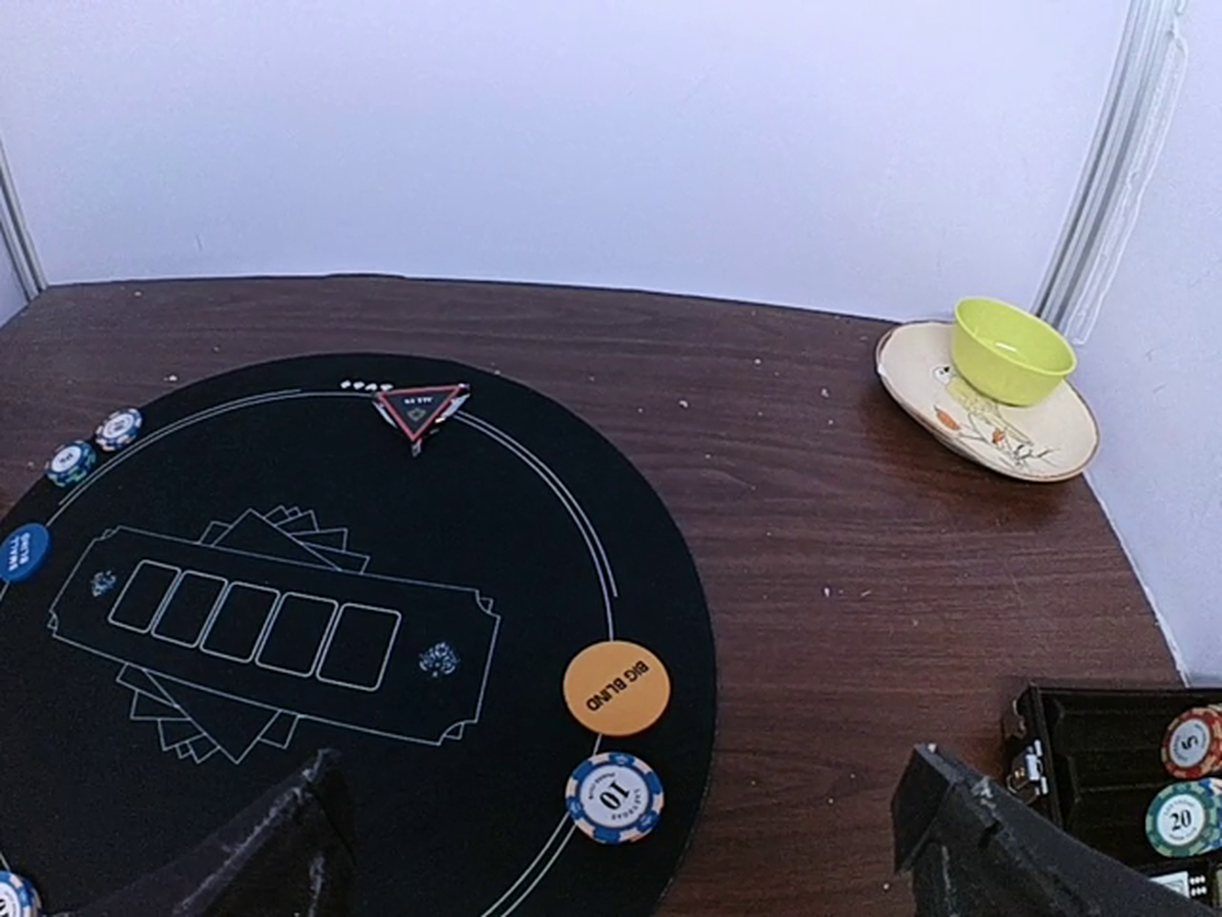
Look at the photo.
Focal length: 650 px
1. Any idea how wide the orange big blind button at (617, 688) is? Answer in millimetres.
roughly 49 millimetres
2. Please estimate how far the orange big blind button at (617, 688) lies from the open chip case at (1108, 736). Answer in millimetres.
roughly 252 millimetres
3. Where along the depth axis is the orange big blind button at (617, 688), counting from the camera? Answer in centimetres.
roughly 28.3 centimetres
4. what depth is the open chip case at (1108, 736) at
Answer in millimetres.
roughly 240 millimetres
